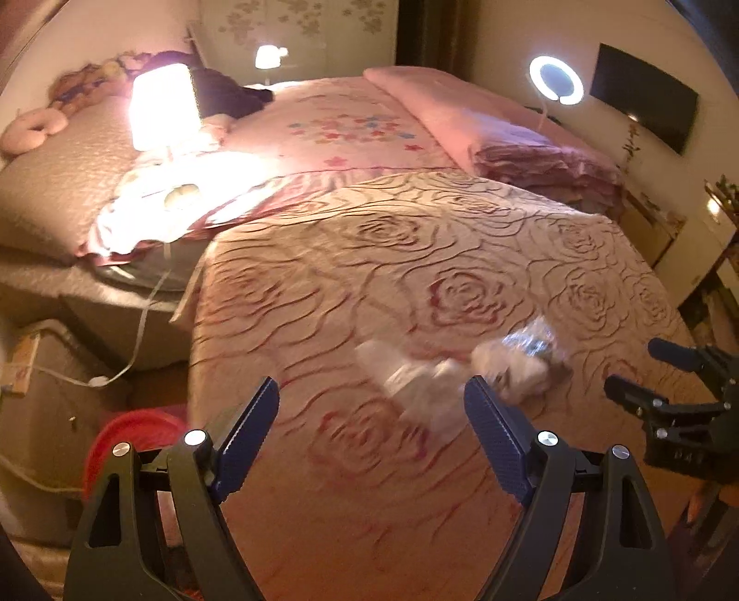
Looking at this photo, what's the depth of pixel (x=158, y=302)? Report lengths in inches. 21.9
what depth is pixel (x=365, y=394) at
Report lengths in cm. 17.3
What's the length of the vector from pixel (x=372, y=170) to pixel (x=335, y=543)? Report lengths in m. 0.701
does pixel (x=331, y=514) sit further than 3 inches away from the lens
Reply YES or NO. YES.
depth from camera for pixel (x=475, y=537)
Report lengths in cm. 11.9
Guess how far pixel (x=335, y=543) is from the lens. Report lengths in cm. 11.7
